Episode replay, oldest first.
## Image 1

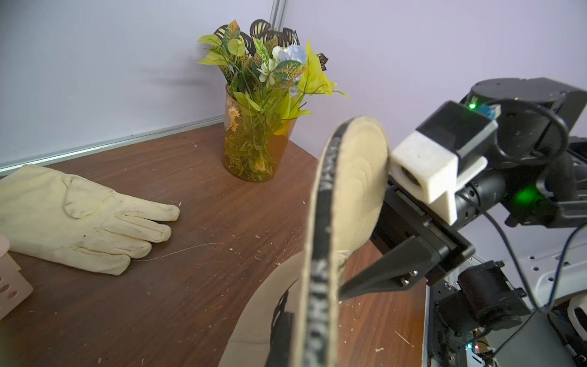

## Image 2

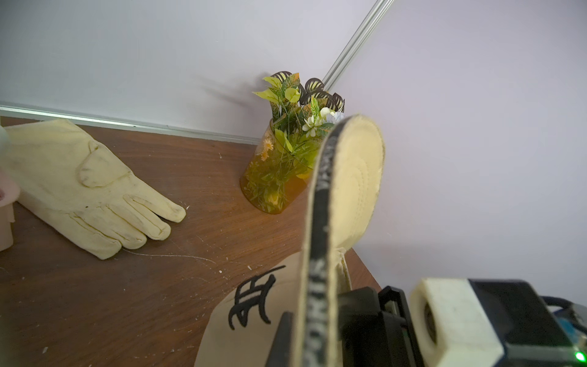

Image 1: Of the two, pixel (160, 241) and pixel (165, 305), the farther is pixel (160, 241).
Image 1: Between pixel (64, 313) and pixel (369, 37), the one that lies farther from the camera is pixel (369, 37).
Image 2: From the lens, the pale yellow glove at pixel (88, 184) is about 30.2 cm away.
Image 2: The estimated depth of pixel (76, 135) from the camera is 33.3 cm.
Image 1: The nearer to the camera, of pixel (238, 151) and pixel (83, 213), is pixel (83, 213).
